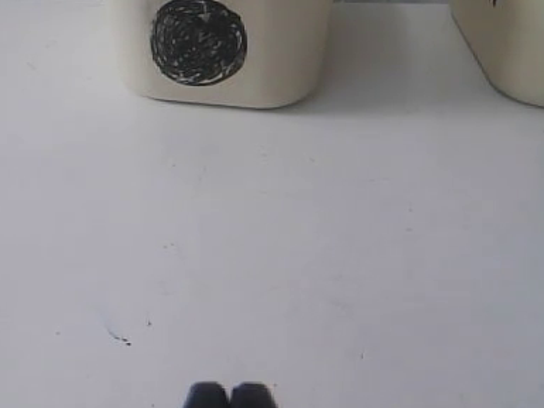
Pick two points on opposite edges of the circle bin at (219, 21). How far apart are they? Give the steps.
Physical size ≈ 14.7 cm
Opposite edges: (112, 24), (327, 24)
Apparent size = 327 - 112 = 215 px
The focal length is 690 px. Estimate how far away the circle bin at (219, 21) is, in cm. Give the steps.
Distance = focal length * physical size / apparent size = 690 * 14.7 / 215 = 47.2 cm
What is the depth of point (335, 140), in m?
0.479
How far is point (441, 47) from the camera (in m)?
0.601
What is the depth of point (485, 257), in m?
0.383
